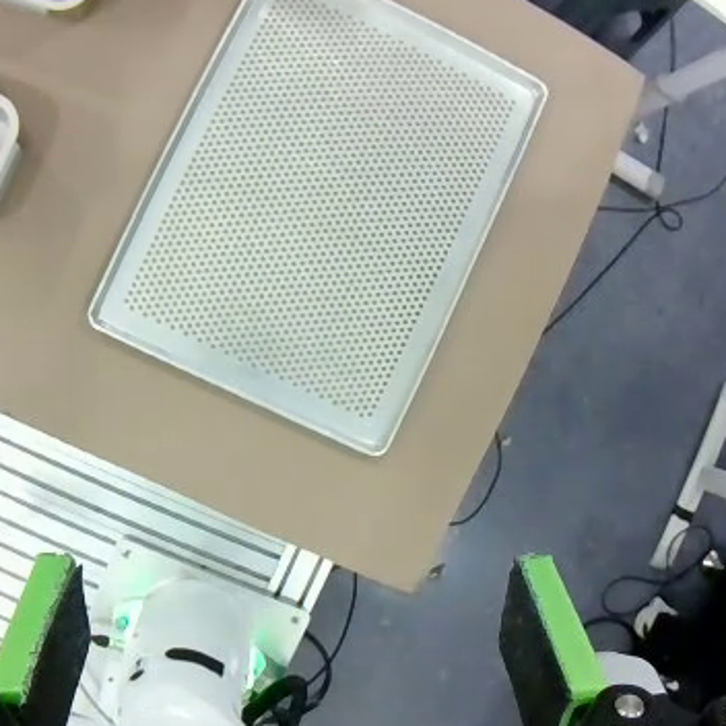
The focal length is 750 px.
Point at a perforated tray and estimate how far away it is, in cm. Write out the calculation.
Pixel: (302, 240)
Endpoints: (177, 133), (467, 272)
Size in pixels = √((467 − 177)² + (272 − 133)²) = 322 px
Actual size ≈ 30.4 cm
Distance = focal length × actual size ÷ size in pixels = 750 × 30.4 ÷ 322 = 70.8 cm
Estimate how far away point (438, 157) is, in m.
0.691
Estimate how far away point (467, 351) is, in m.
0.707
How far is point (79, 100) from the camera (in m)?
0.665
